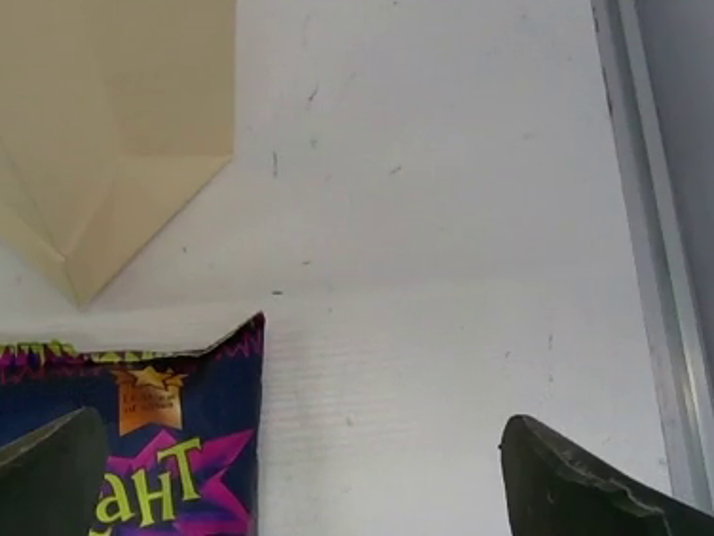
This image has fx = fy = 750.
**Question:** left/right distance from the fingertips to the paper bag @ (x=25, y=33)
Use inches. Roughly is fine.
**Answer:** left 3 inches

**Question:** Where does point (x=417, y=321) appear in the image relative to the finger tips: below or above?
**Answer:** above

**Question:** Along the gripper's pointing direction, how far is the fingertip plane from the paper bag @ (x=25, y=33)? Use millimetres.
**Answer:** roughly 102 millimetres

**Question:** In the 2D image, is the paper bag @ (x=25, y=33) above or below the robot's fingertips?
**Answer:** above

